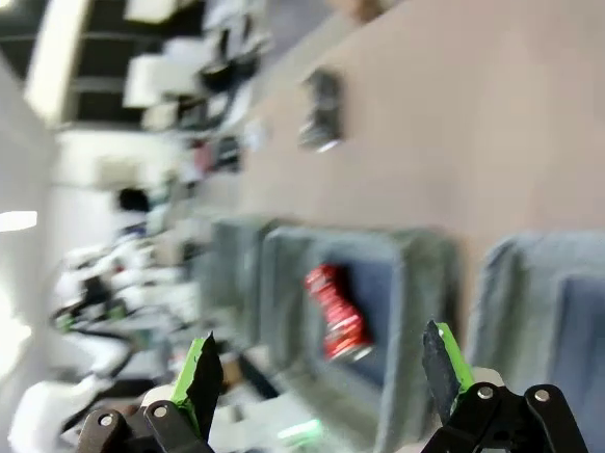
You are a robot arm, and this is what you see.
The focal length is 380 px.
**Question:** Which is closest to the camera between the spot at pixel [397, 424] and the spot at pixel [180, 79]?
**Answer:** spot at pixel [397, 424]

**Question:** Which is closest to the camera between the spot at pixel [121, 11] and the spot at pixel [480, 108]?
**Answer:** spot at pixel [480, 108]

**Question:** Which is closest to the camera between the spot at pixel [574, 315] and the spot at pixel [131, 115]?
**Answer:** spot at pixel [574, 315]

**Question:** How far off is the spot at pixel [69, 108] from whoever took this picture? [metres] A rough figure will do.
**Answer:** 4.6

